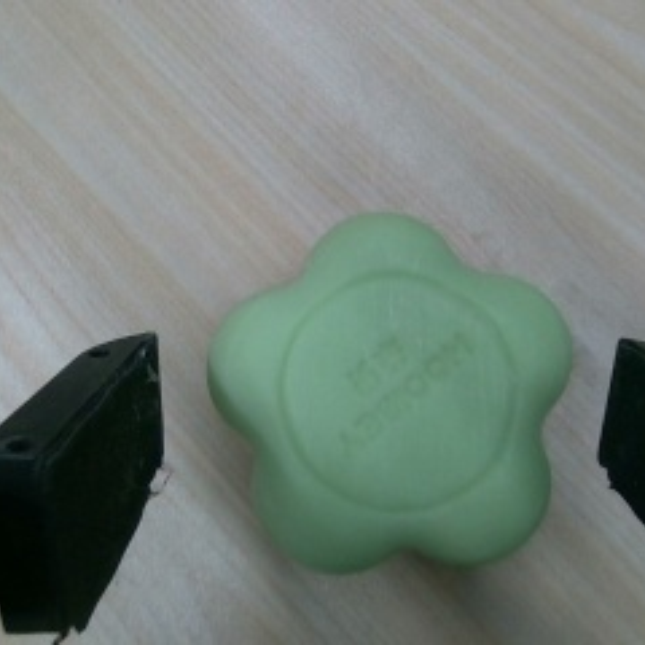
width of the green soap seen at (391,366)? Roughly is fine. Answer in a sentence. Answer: A grasp on the green soap seen at (391,366) requires a jaw opening of about 61mm.
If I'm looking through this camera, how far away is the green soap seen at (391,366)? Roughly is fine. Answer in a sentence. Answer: The distance from the camera to the green soap seen at (391,366) is 97mm.
